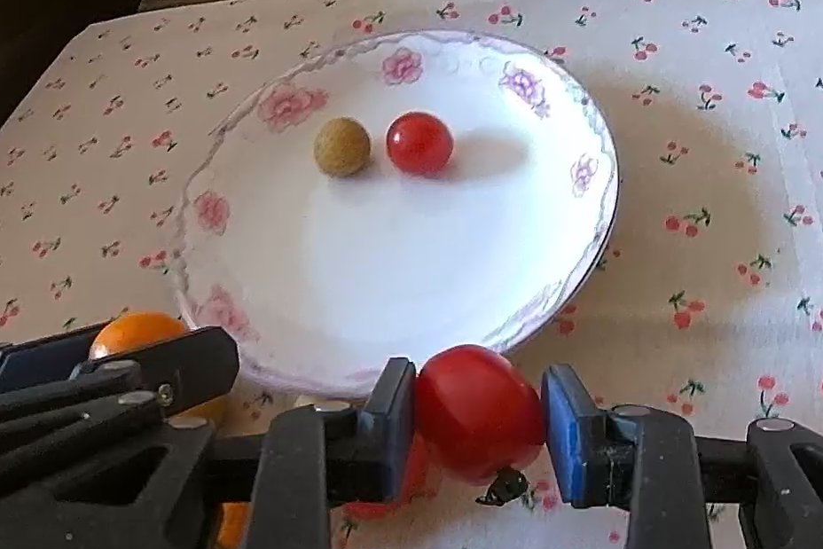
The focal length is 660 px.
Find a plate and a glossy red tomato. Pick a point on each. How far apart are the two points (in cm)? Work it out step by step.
Plate: at (327, 278), depth ~ 26.8 cm
Glossy red tomato: at (475, 411), depth ~ 12.7 cm
Difference in the image plane ~ 6.2 cm
Depth difference = 26.8 - 12.7 = 14.1 cm
Total distance = sqrt(difference in the image plane**2 + depth difference**2) = sqrt(6.2**2 + 14.1**2) = 15.4 cm
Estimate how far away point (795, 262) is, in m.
0.243
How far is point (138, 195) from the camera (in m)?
0.321
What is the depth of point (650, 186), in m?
0.277
